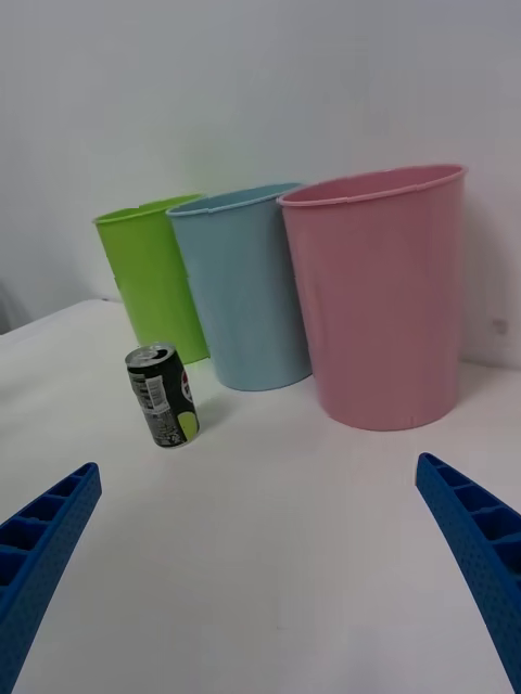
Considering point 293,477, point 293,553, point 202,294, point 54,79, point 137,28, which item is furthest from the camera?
point 54,79

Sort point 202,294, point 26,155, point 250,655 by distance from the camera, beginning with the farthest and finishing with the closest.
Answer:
point 26,155 → point 202,294 → point 250,655

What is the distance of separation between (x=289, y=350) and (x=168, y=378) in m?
0.153

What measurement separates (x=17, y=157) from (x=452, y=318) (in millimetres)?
1062

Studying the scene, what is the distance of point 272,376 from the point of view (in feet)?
1.694

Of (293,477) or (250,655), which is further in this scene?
(293,477)

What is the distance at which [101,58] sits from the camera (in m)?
0.670

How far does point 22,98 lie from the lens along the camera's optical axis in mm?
871

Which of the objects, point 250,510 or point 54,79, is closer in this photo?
point 250,510

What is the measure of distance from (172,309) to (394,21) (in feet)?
1.338

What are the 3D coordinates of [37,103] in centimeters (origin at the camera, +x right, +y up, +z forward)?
(-43.8, 49.6, 84.5)

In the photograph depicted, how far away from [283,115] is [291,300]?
230 mm

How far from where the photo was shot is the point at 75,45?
696mm

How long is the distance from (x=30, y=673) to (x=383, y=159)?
21.02 inches

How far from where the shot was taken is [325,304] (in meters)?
0.381

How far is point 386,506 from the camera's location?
33.2 cm

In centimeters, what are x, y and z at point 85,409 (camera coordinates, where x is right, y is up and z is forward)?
(-23.0, -8.0, 57.4)

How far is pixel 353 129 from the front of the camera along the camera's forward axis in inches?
18.28

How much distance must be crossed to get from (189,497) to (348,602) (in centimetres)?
16.8

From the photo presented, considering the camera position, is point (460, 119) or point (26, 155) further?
point (26, 155)

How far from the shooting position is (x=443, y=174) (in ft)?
1.261

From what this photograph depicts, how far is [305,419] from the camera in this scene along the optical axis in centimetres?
45.7

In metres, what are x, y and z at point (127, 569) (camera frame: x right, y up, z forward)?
(-0.099, -0.170, 0.327)
